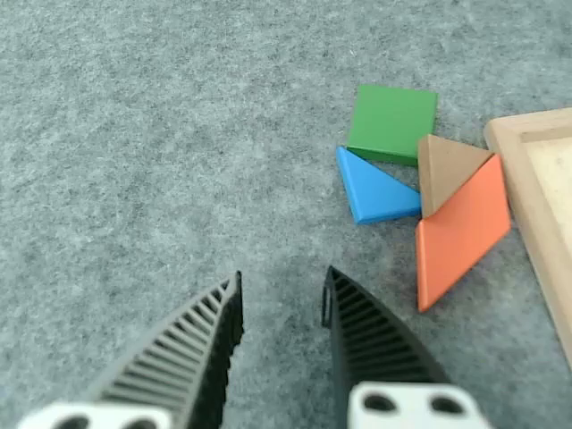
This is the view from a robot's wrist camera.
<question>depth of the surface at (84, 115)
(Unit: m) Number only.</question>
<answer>0.186</answer>
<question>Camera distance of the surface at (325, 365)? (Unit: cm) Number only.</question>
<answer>14.0</answer>
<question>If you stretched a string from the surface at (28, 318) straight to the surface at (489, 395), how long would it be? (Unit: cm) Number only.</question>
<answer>16.6</answer>
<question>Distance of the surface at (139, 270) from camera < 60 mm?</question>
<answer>No.</answer>
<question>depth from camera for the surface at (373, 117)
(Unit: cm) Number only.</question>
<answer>16.9</answer>
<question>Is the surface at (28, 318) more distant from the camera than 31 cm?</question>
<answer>No.</answer>
